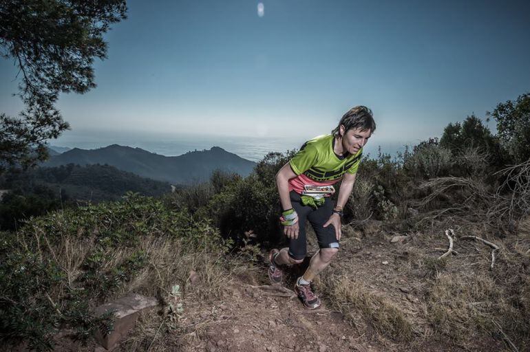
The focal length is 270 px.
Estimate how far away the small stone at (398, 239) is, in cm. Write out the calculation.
Edge pixels: (390, 240), (407, 238)
Physical span: about 27.2 cm
Apparent span = sqrt((407 - 390)^2 + (240 - 238)^2) = 17 px
Distance = focal length * physical span / apparent span = 270 * 27.2 / 17 = 432.0 cm
